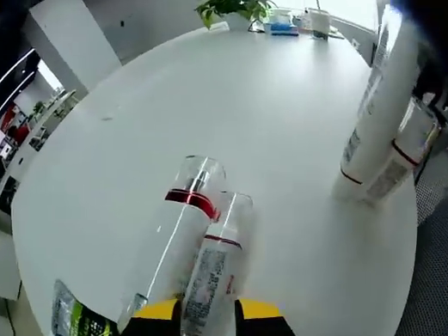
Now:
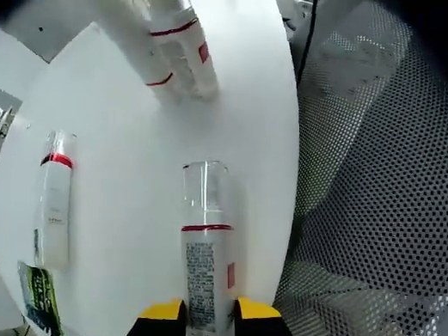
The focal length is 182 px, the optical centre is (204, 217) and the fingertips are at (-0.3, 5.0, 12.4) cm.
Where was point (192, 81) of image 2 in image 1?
[378, 196]
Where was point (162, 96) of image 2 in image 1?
[339, 189]
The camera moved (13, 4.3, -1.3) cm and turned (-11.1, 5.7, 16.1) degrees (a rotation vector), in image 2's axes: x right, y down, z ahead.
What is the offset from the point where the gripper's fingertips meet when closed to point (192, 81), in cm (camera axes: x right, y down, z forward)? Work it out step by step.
Match in image 1: (378, 196)
Lens distortion: too large to triangulate
Depth ≈ 11.9 cm
Right of the camera ≈ -1.0 cm
Down from the camera ≈ -11.2 cm
From the fingertips = (right, down, depth) − fingertips = (-1.0, -11.2, 11.9) − (-0.3, 5.0, 12.4) = (-0.7, -16.2, -0.5) cm
Is that point where the fingertips would close? no
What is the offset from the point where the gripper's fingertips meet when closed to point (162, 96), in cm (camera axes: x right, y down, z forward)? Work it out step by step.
Match in image 1: (339, 189)
Lens distortion: too large to triangulate
Depth ≈ 13.9 cm
Right of the camera ≈ -4.0 cm
Down from the camera ≈ -11.2 cm
From the fingertips = (right, down, depth) − fingertips = (-4.0, -11.2, 13.9) − (-0.3, 5.0, 12.4) = (-3.7, -16.2, 1.5) cm
Is that point where the fingertips would close? no
